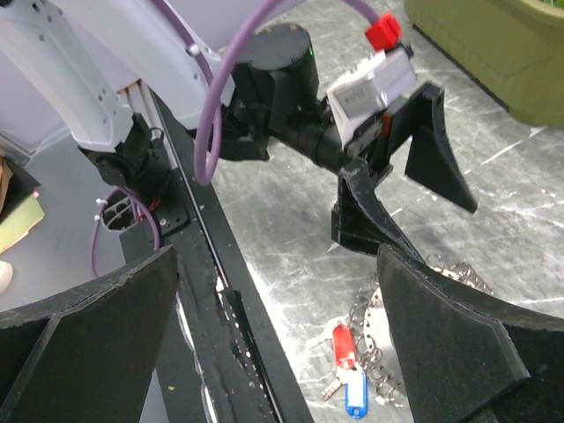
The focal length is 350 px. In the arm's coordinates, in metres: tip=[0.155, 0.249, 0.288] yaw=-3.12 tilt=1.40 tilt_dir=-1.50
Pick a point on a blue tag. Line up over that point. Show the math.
Blue tag: at (355, 389)
Where the gripper would land: (353, 347)
Gap right in the picture ≈ -0.002 m
Gap up in the picture ≈ -0.042 m
Picture right, in the arm's axes = (cos(yaw), sin(yaw)) = (cos(-3.12), sin(-3.12)) = (-1.000, -0.022)
Picture up, in the arm's axes = (-sin(yaw), cos(yaw)) = (0.022, -1.000)
Move = gap right * picture right + gap up * picture up = -0.002 * (-1.000, -0.022) + (-0.042) * (0.022, -1.000) = (0.001, 0.042) m
Goal = tip + move = (0.155, 0.249) + (0.001, 0.042) = (0.156, 0.291) m
Length of the move = sqrt(0.001^2 + 0.042^2) = 0.042 m
Lined up already (within 0.02 m)? 0.042 >= 0.02, so no
